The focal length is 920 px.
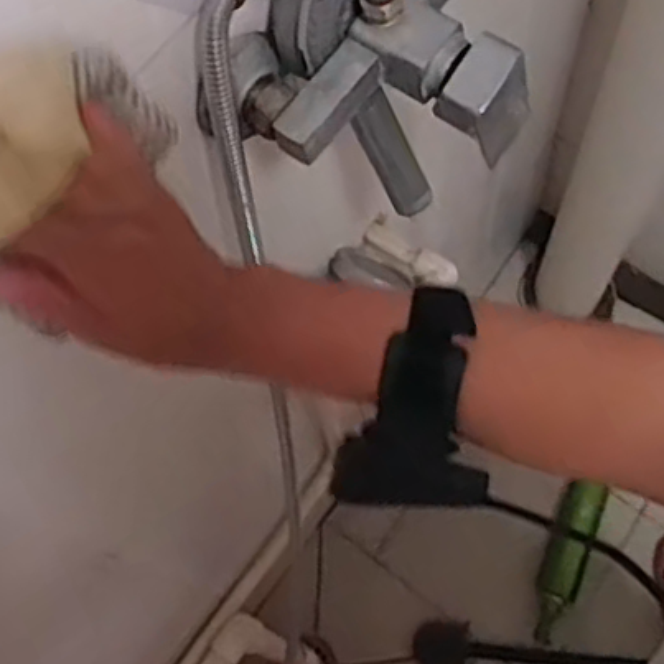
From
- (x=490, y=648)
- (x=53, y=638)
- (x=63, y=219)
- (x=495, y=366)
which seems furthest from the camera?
(x=490, y=648)

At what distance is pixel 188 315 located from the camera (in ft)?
1.36

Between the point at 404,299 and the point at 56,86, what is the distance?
187mm

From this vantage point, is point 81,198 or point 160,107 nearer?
point 81,198

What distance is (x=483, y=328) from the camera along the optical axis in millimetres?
419

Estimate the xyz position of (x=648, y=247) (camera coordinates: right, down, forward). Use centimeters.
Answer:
(53.6, -14.5, 155.2)

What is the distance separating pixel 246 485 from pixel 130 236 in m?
0.91

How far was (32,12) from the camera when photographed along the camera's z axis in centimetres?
33.5

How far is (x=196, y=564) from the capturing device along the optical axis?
1237 millimetres

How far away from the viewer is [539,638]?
4.701ft

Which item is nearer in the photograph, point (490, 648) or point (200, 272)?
point (200, 272)

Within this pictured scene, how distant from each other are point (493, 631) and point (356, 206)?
86.2 centimetres

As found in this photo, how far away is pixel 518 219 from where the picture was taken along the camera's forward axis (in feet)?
5.08

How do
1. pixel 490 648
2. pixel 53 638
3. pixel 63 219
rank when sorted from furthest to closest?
pixel 490 648 > pixel 53 638 > pixel 63 219

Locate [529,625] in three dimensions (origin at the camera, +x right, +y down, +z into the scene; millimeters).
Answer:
(294, 427, 1445)

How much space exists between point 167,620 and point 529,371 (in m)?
0.91

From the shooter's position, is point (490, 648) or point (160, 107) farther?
point (490, 648)

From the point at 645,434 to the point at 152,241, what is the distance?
8.88 inches

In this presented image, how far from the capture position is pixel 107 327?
0.40 m

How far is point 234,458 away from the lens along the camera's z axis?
126.6 centimetres

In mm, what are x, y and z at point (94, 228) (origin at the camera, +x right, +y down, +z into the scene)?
(-98, -44, 381)

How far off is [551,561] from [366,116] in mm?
1045

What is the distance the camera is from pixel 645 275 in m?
1.61
